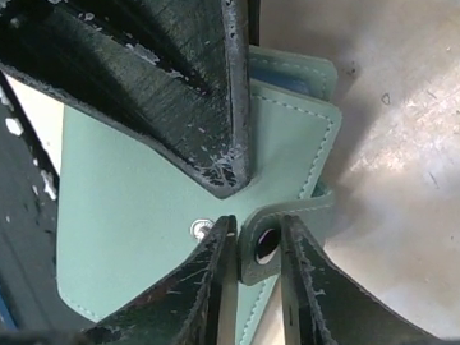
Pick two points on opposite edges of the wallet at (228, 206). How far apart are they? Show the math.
Physical span ≈ 9.0 cm
Opposite edges: (59, 193), (332, 215)
Apparent span = √((332 − 59)² + (215 − 193)²) = 274 px
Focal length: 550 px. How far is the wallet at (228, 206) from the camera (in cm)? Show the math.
Distance = focal length × physical span ÷ apparent span = 550 × 9.0 ÷ 274 = 18.1 cm
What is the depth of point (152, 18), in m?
0.128
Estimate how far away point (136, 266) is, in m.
0.184
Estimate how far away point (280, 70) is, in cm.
15.5
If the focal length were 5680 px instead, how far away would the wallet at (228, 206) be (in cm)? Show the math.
Distance = focal length × physical span ÷ apparent span = 5680 × 9.0 ÷ 274 = 186.6 cm
